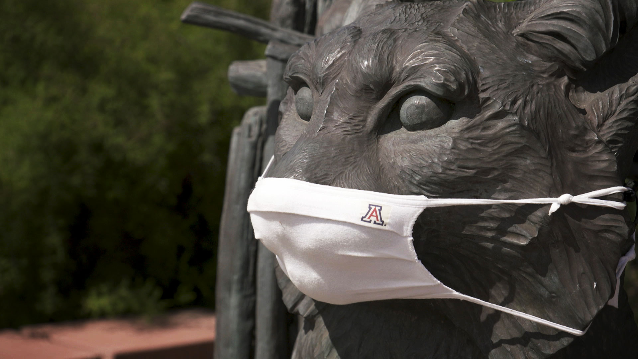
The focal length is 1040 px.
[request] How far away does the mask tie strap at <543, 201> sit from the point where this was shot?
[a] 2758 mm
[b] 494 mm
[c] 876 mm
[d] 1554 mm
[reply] [c]
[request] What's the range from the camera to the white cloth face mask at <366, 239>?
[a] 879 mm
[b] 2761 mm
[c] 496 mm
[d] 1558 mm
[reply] [a]
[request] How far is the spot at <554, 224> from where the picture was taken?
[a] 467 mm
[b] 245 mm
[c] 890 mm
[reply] [c]
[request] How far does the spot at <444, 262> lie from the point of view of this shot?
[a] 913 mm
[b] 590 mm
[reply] [a]
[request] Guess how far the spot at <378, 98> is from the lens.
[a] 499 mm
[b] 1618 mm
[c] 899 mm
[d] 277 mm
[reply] [c]
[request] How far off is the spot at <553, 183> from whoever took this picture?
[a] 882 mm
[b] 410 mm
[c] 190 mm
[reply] [a]
